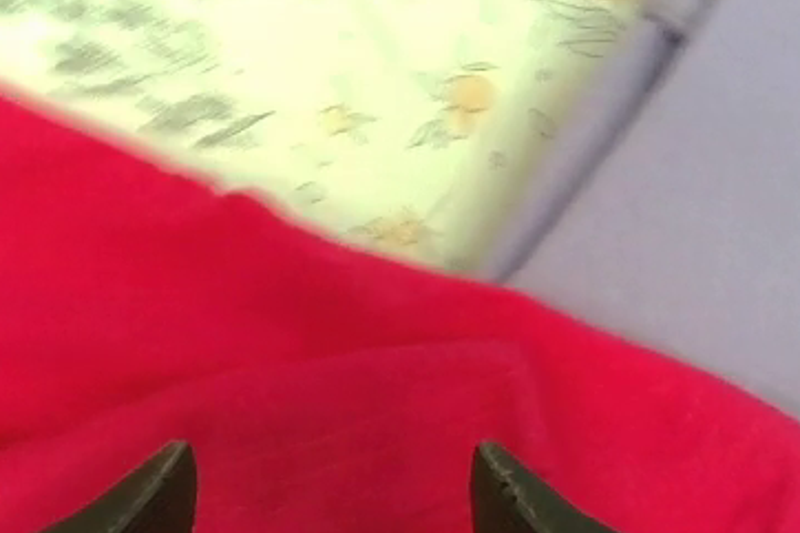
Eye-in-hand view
The red cloth at column 330, row 456 sits 5.1 centimeters from the gripper's fingertips.
Along the camera's viewing axis, the folded lavender t-shirt at column 781, row 164 is 20.5 centimeters out.
